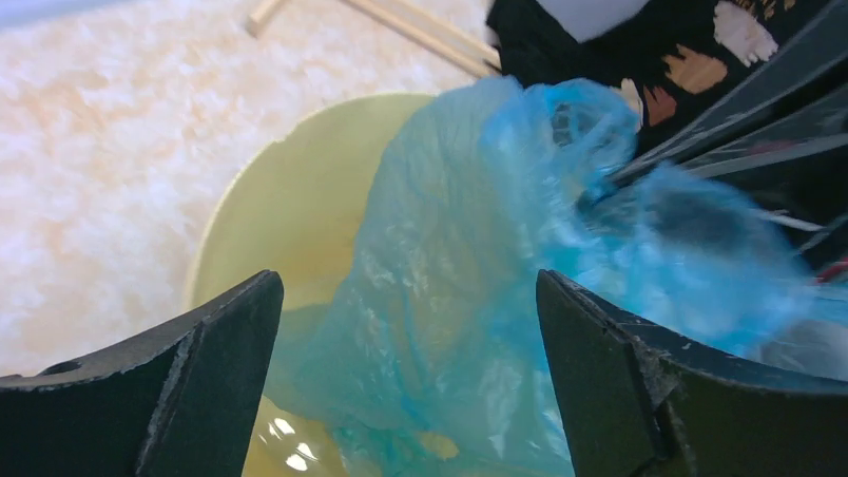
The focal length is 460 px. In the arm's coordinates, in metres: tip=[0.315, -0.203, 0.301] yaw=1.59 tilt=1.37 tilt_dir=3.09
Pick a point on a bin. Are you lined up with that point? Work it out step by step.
Bin: at (282, 214)
Going straight down, the gripper lands at: (301, 394)
Offset right in the image ~ -0.041 m
Offset up in the image ~ 0.057 m
Image right, in the arm's axes = (cos(yaw), sin(yaw)) = (cos(1.59), sin(1.59)) = (-0.019, 1.000)
Image up, in the arm's axes = (-sin(yaw), cos(yaw)) = (-1.000, -0.019)
Move = offset right * image right + offset up * image up = -0.041 * (-0.019, 1.000) + 0.057 * (-1.000, -0.019) = (-0.056, -0.042) m
Target = tip + move = (0.315, -0.203) + (-0.056, -0.042) = (0.259, -0.245) m
Length of the move = sqrt((-0.056)**2 + (-0.042)**2) = 0.070 m
Lined up (within 0.02 m)? 0.070 >= 0.02, so no
